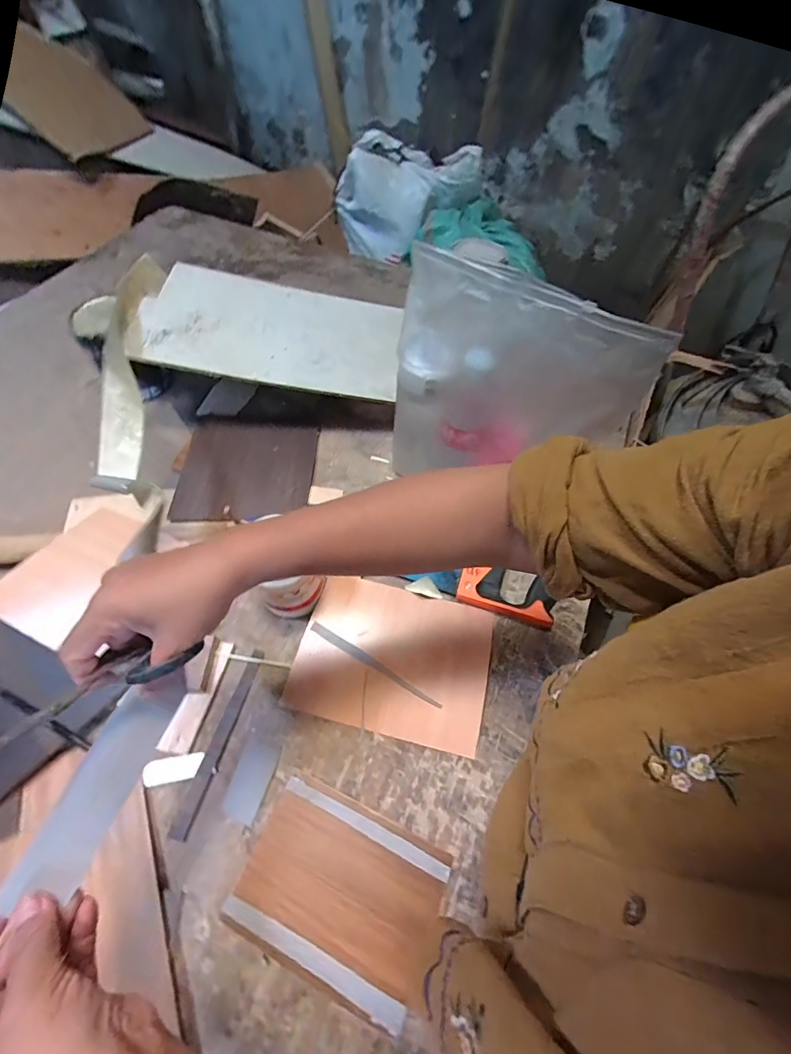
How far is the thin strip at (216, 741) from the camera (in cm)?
46.6
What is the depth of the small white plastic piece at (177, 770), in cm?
44.8
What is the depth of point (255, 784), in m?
0.445
